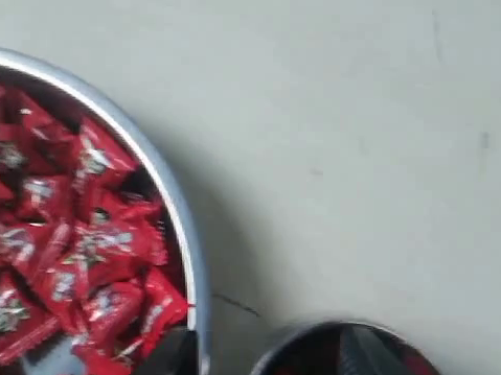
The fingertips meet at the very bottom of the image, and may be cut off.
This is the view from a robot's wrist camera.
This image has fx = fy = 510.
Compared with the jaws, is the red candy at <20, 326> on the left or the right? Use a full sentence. To center on the red candy at <20, 326>, the arm must translate left.
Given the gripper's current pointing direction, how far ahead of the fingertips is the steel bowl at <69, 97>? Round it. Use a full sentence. The steel bowl at <69, 97> lies ahead of the gripper tips, along the gripper axis, by 5 in.
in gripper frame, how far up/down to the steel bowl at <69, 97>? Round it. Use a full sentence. For the arm to point straight at the steel bowl at <69, 97>, its up/down shift in the gripper frame is 2 in up.
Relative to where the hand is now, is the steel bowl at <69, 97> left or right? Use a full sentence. The steel bowl at <69, 97> lies to the gripper's left.
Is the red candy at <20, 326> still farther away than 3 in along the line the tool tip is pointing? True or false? true
